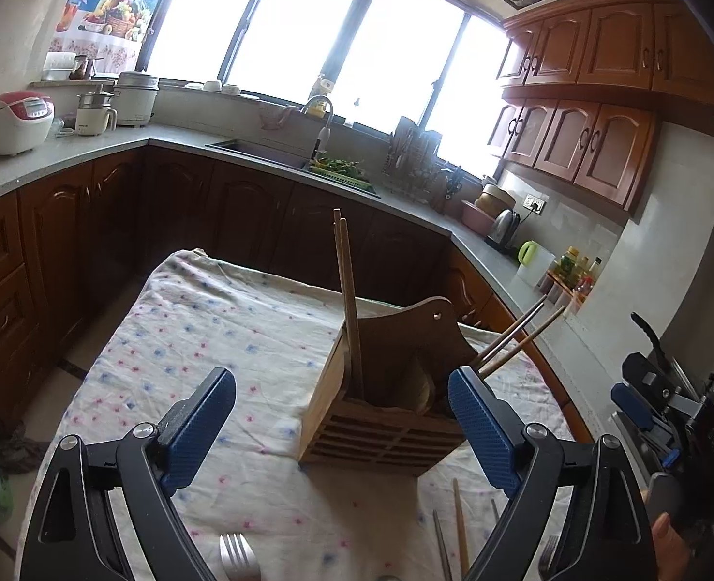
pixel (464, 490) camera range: 11 inches
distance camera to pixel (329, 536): 8 inches
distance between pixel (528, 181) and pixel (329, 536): 78 inches
